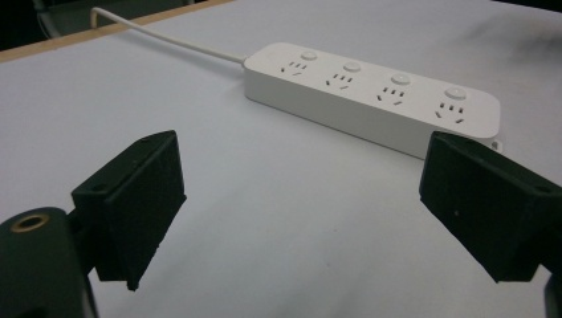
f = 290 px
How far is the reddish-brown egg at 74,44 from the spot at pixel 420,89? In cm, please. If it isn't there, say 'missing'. missing
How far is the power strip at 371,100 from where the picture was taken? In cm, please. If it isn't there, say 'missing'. ~21.4 cm.
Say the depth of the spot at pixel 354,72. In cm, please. ~24.7 cm.
